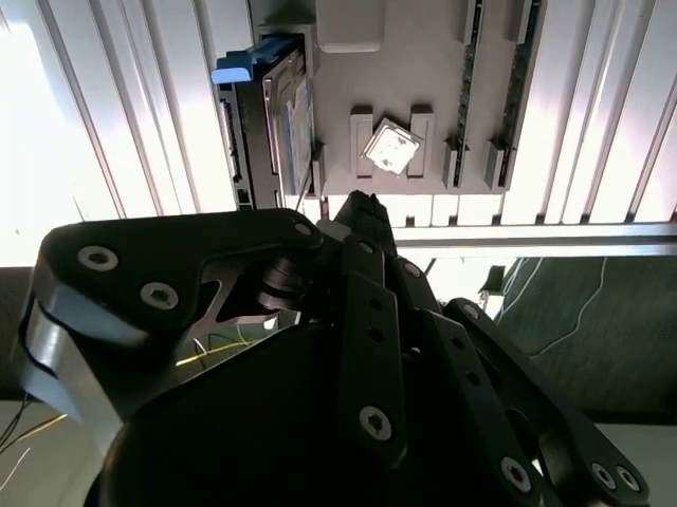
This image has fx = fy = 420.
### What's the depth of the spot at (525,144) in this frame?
I'd estimate 34.9 centimeters.

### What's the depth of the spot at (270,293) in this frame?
I'd estimate 11.4 centimeters.

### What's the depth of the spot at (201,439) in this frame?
I'd estimate 6.0 centimeters.

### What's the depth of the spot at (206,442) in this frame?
I'd estimate 6.0 centimeters.

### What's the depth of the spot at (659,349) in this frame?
I'd estimate 159.1 centimeters.

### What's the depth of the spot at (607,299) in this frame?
I'd estimate 147.4 centimeters.

